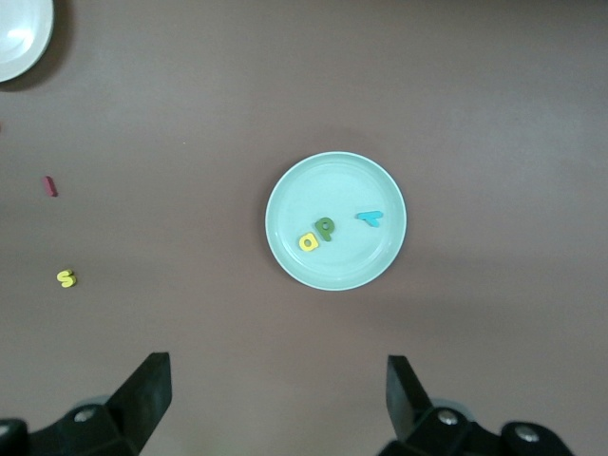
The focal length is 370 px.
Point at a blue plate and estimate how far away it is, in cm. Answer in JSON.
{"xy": [336, 254], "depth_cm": 54.6}
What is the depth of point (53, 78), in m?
0.495
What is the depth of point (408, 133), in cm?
52.0
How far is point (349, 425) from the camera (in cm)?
60.7
